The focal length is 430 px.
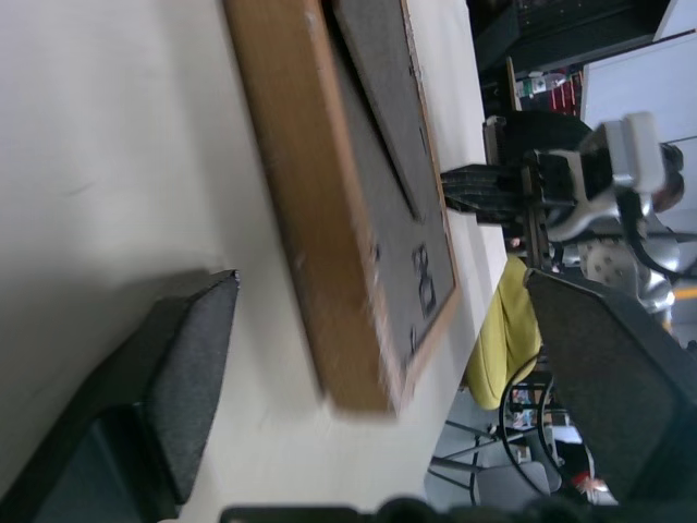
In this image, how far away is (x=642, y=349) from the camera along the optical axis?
66mm

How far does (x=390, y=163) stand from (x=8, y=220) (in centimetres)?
11.5

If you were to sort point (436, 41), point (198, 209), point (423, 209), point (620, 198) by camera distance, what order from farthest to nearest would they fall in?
1. point (436, 41)
2. point (620, 198)
3. point (423, 209)
4. point (198, 209)

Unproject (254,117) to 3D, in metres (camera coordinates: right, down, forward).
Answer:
(-0.026, -0.041, 0.119)

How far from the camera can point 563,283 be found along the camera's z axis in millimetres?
89

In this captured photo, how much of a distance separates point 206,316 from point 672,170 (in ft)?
0.923

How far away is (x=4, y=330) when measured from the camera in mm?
65

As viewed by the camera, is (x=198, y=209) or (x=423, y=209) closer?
(x=198, y=209)

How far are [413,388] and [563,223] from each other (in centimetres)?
19.7

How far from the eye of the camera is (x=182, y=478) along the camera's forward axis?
68 mm

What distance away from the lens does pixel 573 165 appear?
0.269 m

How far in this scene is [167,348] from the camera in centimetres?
6.7

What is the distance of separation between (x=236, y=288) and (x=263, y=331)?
1.9 centimetres

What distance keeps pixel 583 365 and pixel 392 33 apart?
146mm

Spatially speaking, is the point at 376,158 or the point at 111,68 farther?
the point at 376,158

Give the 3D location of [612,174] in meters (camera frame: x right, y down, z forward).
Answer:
(0.148, -0.050, 0.237)

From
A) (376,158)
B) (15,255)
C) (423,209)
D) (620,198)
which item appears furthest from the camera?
(620,198)

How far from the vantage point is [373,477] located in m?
0.158

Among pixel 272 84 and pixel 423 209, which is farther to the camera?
pixel 423 209

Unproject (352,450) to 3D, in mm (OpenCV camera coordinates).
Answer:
(1, 65, 147)

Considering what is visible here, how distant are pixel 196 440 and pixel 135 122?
6.4 centimetres

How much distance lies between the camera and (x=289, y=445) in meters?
0.118

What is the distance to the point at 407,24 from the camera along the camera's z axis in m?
0.200
